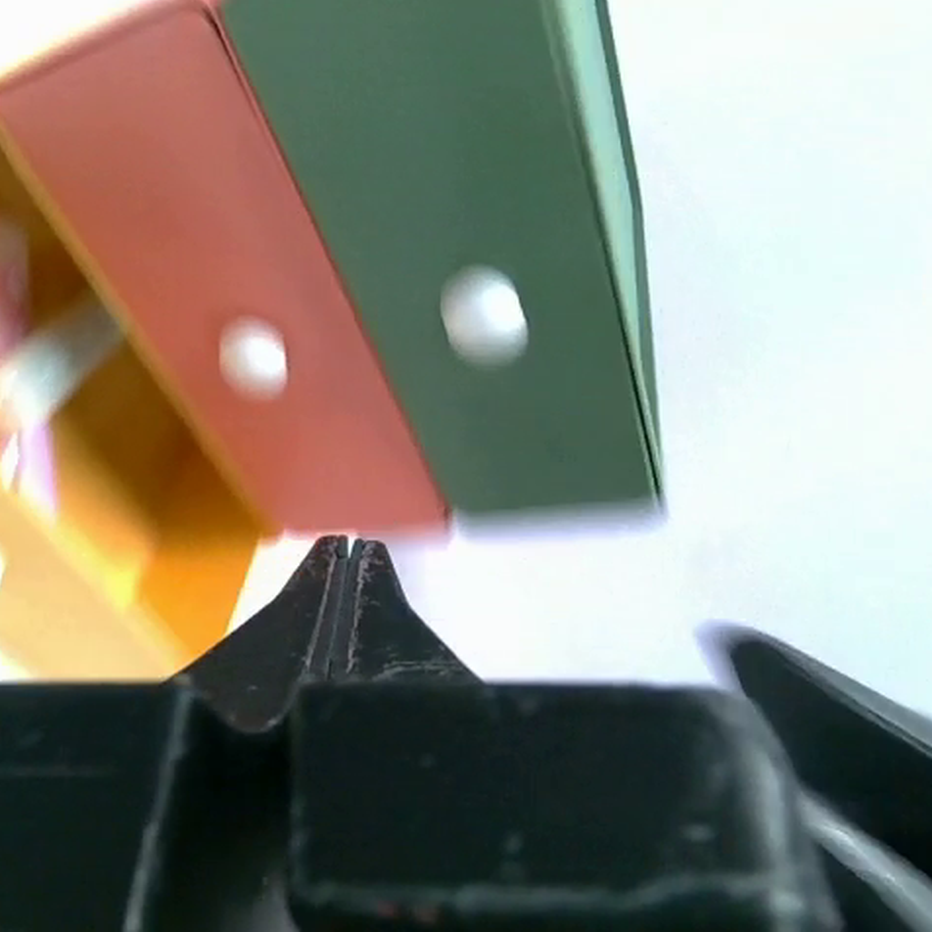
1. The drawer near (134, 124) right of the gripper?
no
